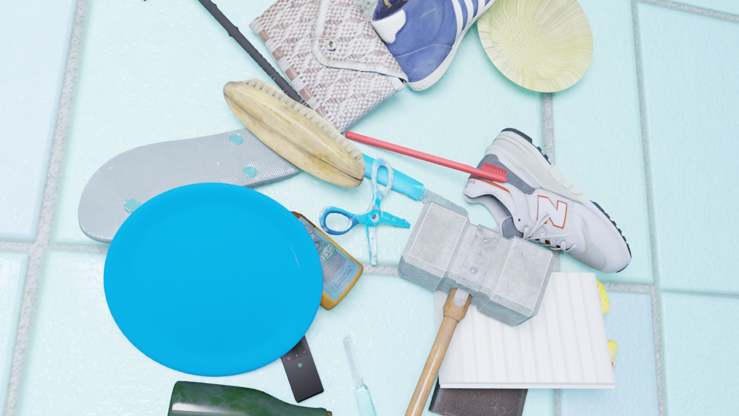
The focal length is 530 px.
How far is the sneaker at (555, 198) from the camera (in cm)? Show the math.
Edges: (488, 146), (616, 272)
Physical span across the line of sight ~ 23.7 cm
Apparent span = sqrt((616 - 488)**2 + (272 - 146)**2) = 180 px
Depth = focal length * physical span / apparent span = 530 * 23.7 / 180 = 69.8 cm
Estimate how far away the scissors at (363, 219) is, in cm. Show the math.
Edges: (387, 161), (324, 232)
Physical span across the line of sight ~ 11.6 cm
Apparent span = sqrt((387 - 324)**2 + (232 - 161)**2) = 95 px
Depth = focal length * physical span / apparent span = 530 * 11.6 / 95 = 64.7 cm
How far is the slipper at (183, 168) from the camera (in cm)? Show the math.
Edges: (79, 228), (280, 155)
Physical span across the line of sight ~ 24.8 cm
Apparent span = sqrt((280 - 79)**2 + (228 - 155)**2) = 214 px
Depth = focal length * physical span / apparent span = 530 * 24.8 / 214 = 61.4 cm
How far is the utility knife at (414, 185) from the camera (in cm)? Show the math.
Edges: (365, 165), (466, 215)
Physical span across the line of sight ~ 14.6 cm
Apparent span = sqrt((466 - 365)**2 + (215 - 165)**2) = 113 px
Depth = focal length * physical span / apparent span = 530 * 14.6 / 113 = 68.5 cm
